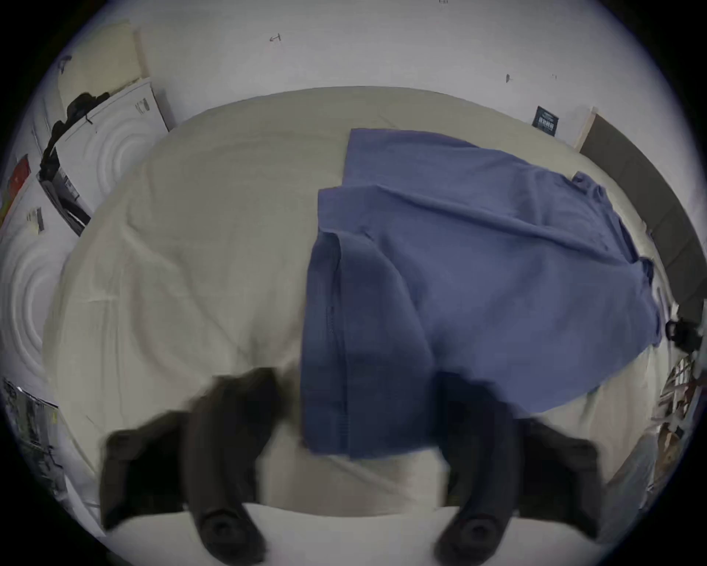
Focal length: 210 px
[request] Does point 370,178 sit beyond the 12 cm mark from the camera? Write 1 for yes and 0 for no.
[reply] 1
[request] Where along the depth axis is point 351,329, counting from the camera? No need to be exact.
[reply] approximately 13 cm
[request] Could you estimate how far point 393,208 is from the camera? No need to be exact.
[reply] approximately 18 cm
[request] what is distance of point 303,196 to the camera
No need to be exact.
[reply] approximately 17 cm
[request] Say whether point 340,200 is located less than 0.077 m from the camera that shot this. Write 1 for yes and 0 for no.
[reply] 0
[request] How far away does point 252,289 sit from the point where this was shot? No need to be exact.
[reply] approximately 13 cm
